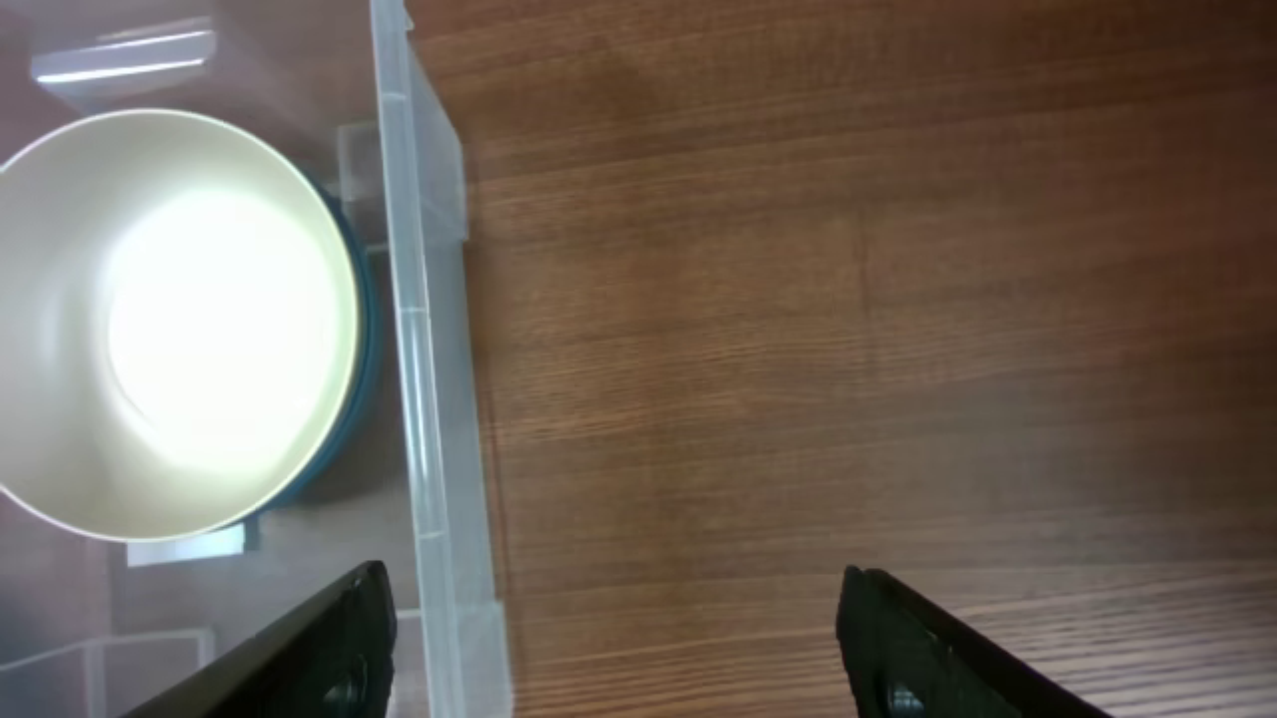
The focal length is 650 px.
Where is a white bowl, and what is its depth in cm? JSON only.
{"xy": [180, 286], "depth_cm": 35.3}
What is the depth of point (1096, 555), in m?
0.339
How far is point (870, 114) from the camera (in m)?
0.362
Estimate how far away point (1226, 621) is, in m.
0.333
